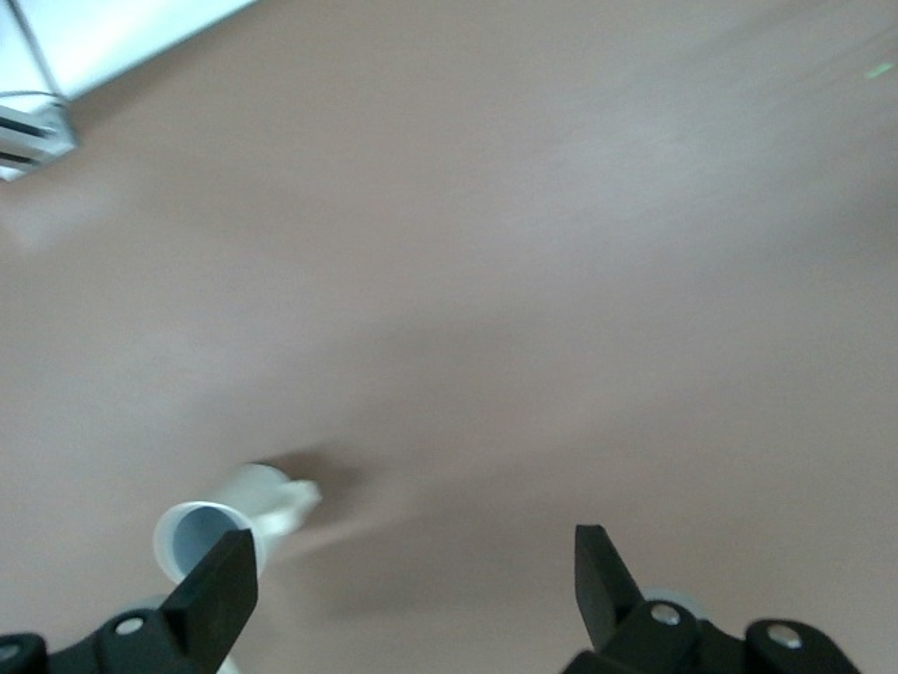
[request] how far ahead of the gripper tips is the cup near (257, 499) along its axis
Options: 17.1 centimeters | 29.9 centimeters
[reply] 29.9 centimeters
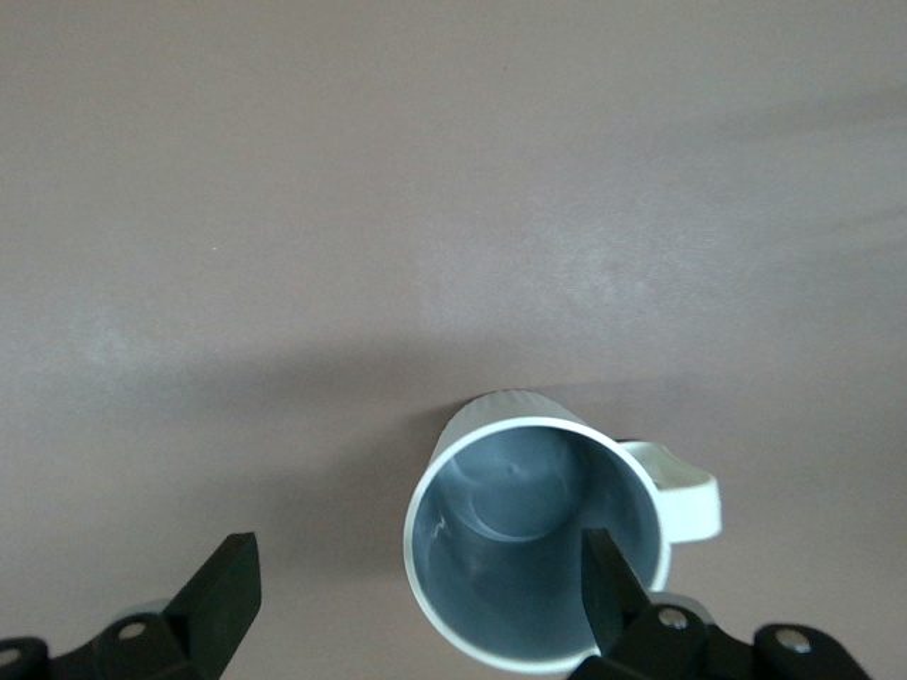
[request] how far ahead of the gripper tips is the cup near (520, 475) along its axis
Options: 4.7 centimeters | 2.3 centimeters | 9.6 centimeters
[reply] 9.6 centimeters
